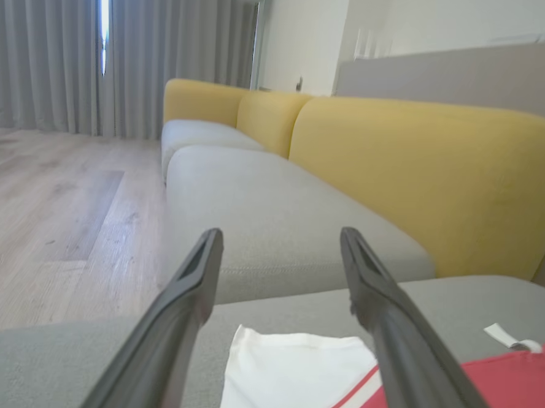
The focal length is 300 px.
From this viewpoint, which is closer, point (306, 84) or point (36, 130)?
point (306, 84)

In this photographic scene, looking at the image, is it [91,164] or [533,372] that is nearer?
[533,372]

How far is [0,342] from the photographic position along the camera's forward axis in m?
0.27

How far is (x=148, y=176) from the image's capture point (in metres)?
2.03

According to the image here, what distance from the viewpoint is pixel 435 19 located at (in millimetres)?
1434

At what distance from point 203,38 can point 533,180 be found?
328.1 cm

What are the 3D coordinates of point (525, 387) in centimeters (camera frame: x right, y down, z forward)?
(24.0, 17.5, 26.2)

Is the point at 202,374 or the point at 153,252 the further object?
the point at 153,252

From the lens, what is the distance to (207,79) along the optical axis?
3.28 m

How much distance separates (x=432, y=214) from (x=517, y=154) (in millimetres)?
218

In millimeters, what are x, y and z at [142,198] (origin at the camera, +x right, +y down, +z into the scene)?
(-706, -31, 1648)

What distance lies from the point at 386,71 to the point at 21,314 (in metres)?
1.61

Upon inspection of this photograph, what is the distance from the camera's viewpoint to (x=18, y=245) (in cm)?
104.8

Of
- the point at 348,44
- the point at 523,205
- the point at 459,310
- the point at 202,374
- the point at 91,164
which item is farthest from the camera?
the point at 91,164

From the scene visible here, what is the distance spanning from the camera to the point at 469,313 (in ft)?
1.30

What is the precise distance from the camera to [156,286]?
3.119 ft

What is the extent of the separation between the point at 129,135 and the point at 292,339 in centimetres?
340.1

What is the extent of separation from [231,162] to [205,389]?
3.138ft

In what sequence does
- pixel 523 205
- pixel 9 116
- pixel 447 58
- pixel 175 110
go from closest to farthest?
pixel 523 205
pixel 447 58
pixel 175 110
pixel 9 116

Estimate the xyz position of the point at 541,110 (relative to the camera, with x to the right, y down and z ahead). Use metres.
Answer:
(0.738, -0.259, 0.791)

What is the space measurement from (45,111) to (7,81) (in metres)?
0.37

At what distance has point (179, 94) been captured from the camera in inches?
98.30

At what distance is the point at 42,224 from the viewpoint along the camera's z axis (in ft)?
3.98
